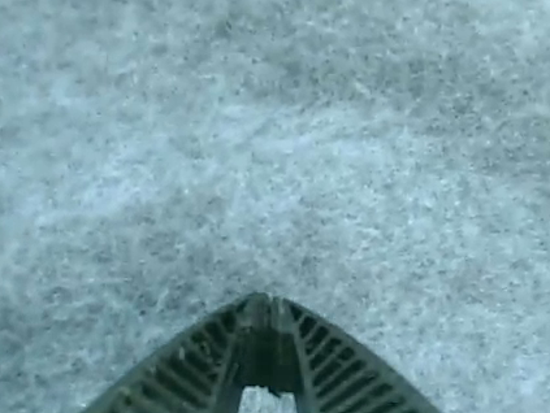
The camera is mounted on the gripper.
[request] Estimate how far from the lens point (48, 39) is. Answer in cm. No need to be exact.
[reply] 17 centimeters or so.
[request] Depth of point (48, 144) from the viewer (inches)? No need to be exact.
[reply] Estimated at 6 inches.
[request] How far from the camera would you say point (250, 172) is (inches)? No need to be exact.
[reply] That's 6 inches.
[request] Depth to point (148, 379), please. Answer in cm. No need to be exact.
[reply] Point (148, 379) sits about 10 centimeters away.
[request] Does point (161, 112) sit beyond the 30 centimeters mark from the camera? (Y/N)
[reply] N.
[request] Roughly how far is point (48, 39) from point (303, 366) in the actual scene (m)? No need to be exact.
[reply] They're about 0.12 meters apart.
